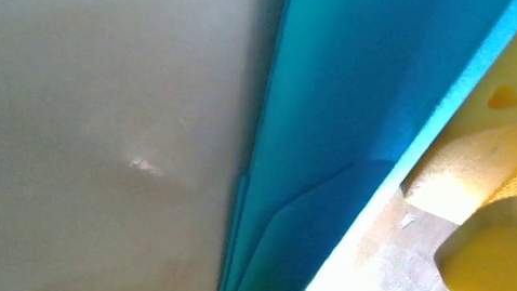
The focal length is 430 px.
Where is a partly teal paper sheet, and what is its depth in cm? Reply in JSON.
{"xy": [407, 1], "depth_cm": 5.1}
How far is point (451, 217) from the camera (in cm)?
8.1
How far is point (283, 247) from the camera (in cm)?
7.0
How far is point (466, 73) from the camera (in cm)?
5.0
